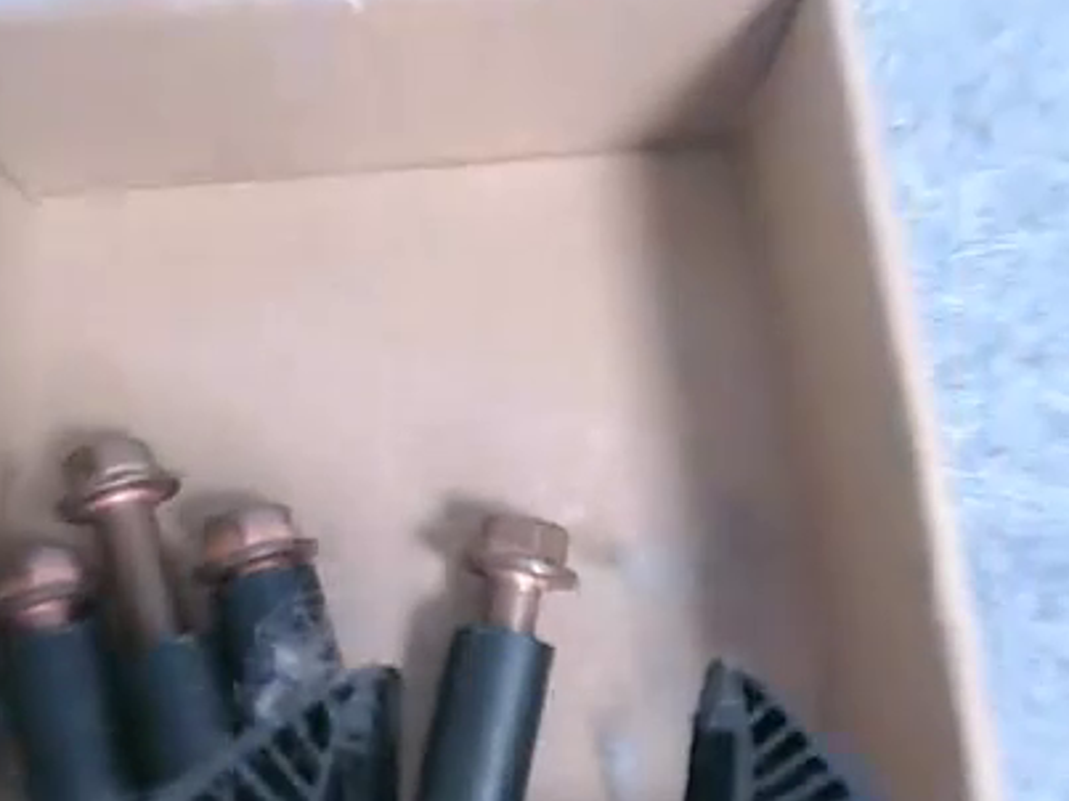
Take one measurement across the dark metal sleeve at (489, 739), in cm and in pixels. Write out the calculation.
Real size ≈ 1.7 cm
Endpoints: (430, 728), (534, 748)
Size in pixels = sqrt((534 - 430)^2 + (748 - 728)^2) = 106 px
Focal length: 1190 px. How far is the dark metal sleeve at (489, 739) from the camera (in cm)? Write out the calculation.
Distance from the camera = focal length * real size / size in pixels = 1190 * 1.7 / 106 = 19.1 cm
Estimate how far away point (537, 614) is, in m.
0.199
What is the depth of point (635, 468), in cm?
21.6
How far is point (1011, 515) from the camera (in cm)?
21.6
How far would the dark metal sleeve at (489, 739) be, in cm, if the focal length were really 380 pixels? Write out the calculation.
Distance from the camera = focal length * real size / size in pixels = 380 * 1.7 / 106 = 6.1 cm
